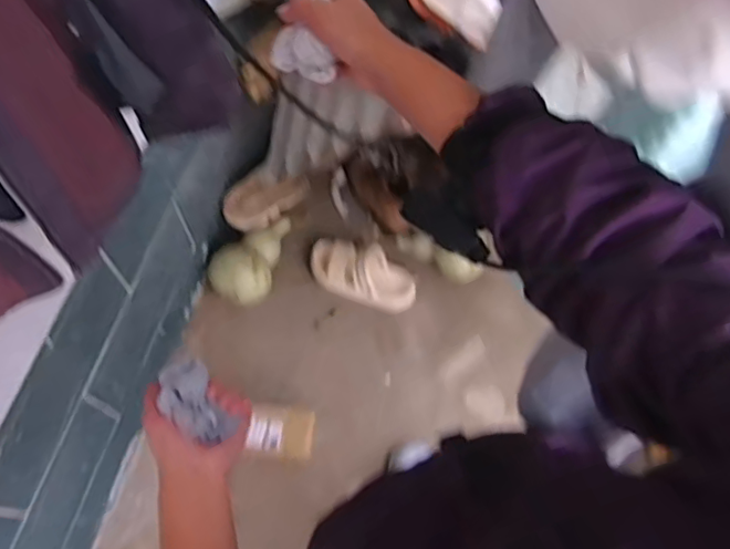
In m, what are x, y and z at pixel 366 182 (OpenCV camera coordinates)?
(0.004, -0.236, 1.629)

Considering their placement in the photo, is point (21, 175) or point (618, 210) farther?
point (21, 175)

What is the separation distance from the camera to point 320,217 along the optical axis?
5.431 ft

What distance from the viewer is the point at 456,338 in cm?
147.4

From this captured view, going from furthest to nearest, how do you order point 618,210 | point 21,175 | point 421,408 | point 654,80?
point 421,408
point 21,175
point 618,210
point 654,80

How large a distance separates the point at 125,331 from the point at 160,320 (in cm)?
16.3

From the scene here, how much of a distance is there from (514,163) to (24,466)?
0.881m

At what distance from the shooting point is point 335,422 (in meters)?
1.469

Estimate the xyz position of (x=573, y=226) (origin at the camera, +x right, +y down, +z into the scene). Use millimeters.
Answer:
(122, -28, 373)

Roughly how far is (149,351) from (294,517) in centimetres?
47.9

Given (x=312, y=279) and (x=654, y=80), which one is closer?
(x=654, y=80)

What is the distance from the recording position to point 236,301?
1.470 m

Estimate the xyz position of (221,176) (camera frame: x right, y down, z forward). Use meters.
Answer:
(-0.319, -0.218, 1.419)

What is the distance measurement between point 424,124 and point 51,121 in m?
0.300

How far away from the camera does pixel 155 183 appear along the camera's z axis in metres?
1.135

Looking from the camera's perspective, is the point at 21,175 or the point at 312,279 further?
the point at 312,279

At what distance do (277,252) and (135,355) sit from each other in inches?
16.92

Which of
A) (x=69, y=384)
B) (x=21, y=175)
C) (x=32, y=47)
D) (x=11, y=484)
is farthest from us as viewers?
(x=69, y=384)

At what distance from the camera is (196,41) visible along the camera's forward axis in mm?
579

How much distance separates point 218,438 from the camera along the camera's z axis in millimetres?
541

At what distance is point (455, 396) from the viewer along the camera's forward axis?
4.762ft

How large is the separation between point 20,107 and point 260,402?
39.97 inches

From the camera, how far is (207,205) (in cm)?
138.7
